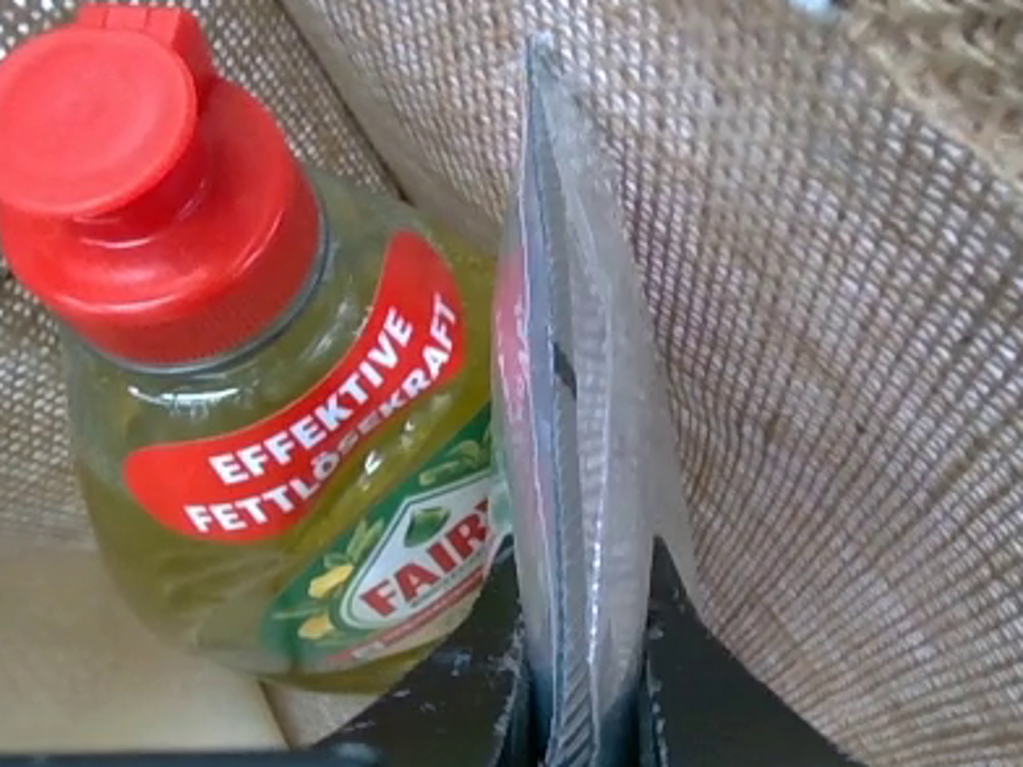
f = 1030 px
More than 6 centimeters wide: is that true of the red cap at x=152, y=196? No
